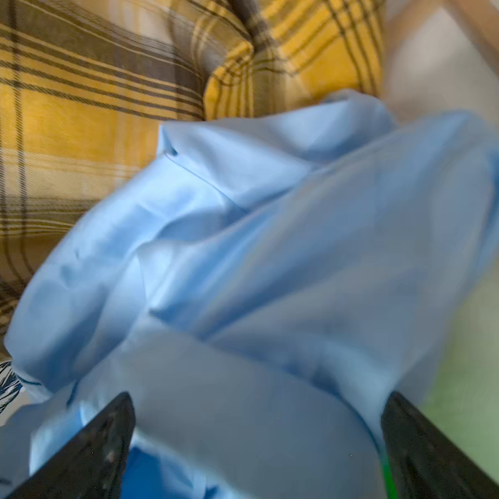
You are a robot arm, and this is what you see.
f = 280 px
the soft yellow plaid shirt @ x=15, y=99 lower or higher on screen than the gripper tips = Higher.
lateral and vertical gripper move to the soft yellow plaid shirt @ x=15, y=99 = Left 14.4 centimetres, up 8.7 centimetres.
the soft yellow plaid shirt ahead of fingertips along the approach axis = 11.9 centimetres.
